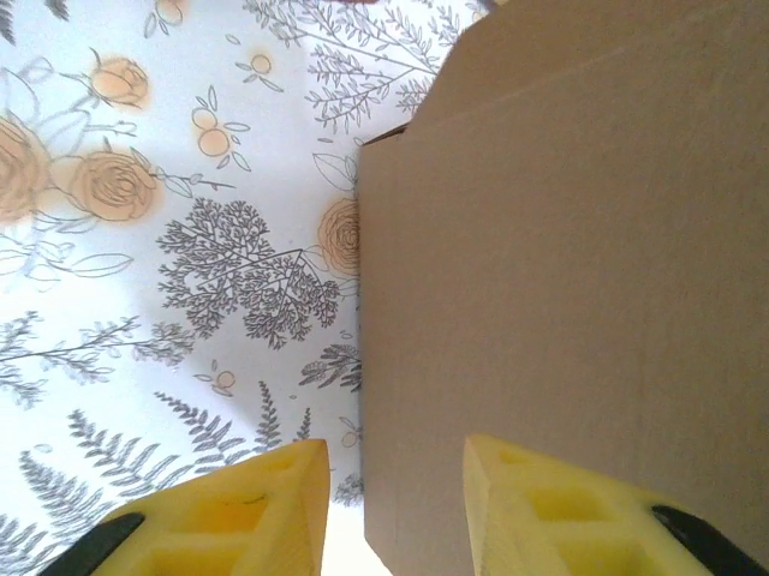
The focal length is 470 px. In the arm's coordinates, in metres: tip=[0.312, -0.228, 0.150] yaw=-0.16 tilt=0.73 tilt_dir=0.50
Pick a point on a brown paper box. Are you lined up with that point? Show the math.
Brown paper box: at (565, 240)
Going straight down, the gripper lands at: (219, 362)
Error right in the picture ≈ 0.042 m
Error up in the picture ≈ 0.044 m
Picture right, in the arm's axes = (cos(yaw), sin(yaw)) = (cos(-0.16), sin(-0.16)) = (0.987, -0.159)
Picture up, in the arm's axes = (-sin(yaw), cos(yaw)) = (0.159, 0.987)
Move = error right · picture right + error up · picture up = 0.042 · (0.987, -0.159) + 0.044 · (0.159, 0.987) = (0.048, 0.037) m
New position = tip + move = (0.312, -0.228) + (0.048, 0.037) = (0.360, -0.191) m
Distance to move = √(0.048² + 0.037²) = 0.061 m
Lined up (within 0.02 m)? 0.061 ≥ 0.02, so no
